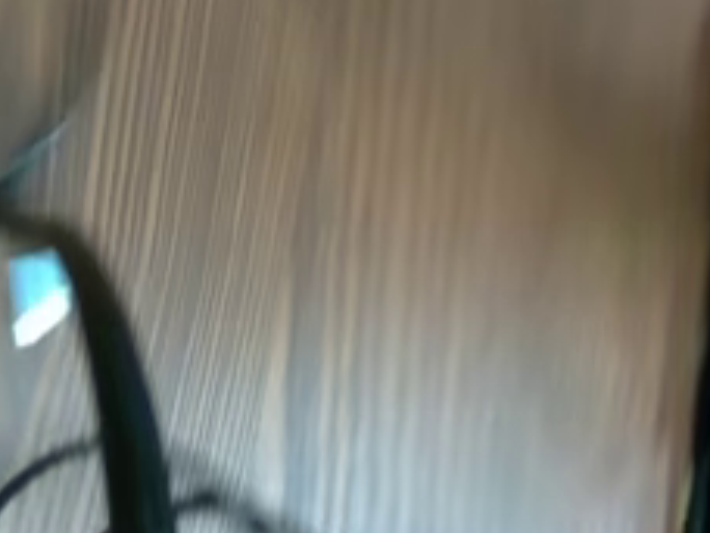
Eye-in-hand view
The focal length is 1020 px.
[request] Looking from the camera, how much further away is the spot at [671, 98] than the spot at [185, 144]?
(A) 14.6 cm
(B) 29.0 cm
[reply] (A) 14.6 cm
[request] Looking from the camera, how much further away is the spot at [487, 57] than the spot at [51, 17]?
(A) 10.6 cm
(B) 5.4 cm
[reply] (A) 10.6 cm
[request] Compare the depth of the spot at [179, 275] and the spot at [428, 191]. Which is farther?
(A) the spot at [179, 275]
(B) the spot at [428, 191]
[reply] (B) the spot at [428, 191]
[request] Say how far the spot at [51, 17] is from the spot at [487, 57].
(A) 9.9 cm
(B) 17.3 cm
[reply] (B) 17.3 cm
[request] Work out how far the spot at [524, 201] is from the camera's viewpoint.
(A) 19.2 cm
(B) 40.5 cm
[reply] (B) 40.5 cm
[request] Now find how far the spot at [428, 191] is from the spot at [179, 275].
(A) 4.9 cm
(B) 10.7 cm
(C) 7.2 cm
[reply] (B) 10.7 cm
